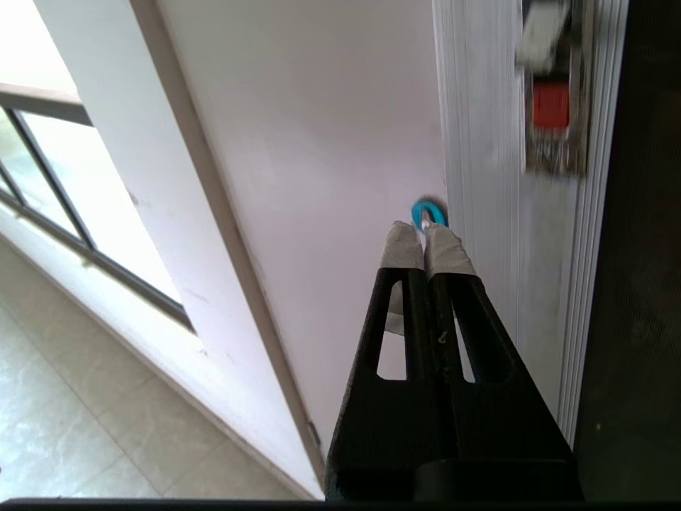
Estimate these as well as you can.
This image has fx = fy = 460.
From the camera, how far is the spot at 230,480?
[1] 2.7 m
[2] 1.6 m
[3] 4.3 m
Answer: 2
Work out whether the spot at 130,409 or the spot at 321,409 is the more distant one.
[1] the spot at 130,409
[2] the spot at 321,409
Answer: 1
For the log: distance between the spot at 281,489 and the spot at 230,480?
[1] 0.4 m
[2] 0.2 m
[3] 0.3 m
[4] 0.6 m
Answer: 2
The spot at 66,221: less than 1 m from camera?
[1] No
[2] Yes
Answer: 1
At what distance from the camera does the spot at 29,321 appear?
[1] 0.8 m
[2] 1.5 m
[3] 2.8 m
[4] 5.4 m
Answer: 3
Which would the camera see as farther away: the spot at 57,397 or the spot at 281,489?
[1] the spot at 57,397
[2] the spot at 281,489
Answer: 1
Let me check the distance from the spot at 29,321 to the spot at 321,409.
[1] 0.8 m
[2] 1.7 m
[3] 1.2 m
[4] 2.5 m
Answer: 4
